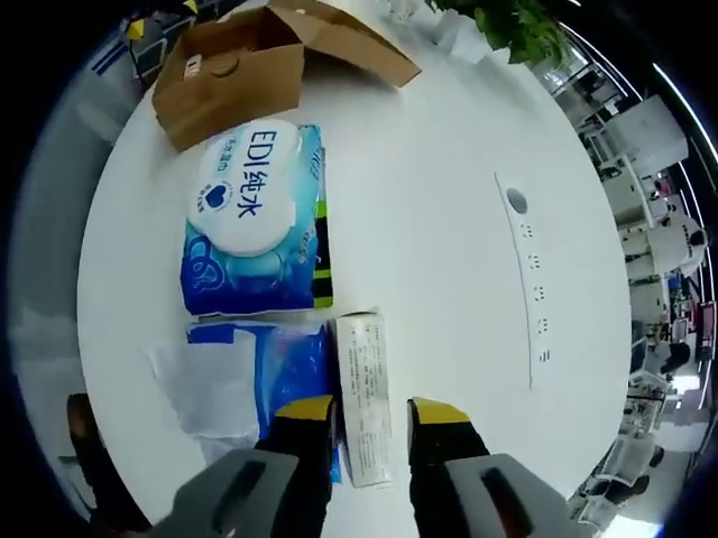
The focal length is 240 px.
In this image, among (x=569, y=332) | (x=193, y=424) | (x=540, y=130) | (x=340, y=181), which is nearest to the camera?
(x=193, y=424)

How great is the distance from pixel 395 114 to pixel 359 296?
0.759 ft

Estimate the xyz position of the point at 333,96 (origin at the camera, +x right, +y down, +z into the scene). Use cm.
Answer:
(-4.7, -24.0, 22.0)

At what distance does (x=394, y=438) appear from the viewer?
0.611 ft

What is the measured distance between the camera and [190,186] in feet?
0.554

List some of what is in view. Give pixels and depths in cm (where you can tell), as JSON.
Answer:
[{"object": "shoe box", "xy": [230, 67]}, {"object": "narrow white carton", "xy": [365, 398], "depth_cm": 12.8}, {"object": "wipes pack", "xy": [252, 219], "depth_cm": 11.8}, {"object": "socket strip", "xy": [525, 280], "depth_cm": 24.9}]

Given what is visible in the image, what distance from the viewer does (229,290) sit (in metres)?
0.125

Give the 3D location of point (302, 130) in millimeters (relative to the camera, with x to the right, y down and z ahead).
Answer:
(-53, -122, 146)

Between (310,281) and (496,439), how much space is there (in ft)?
0.893

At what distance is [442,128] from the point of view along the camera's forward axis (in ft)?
0.827

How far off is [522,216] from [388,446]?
309mm

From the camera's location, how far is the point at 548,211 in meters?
0.287

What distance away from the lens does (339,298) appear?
7.57 inches

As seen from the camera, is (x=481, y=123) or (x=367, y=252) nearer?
(x=367, y=252)

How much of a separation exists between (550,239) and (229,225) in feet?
1.270

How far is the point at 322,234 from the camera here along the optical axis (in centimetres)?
19.1

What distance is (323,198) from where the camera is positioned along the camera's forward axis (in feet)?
0.641

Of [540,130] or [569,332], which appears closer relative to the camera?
[569,332]
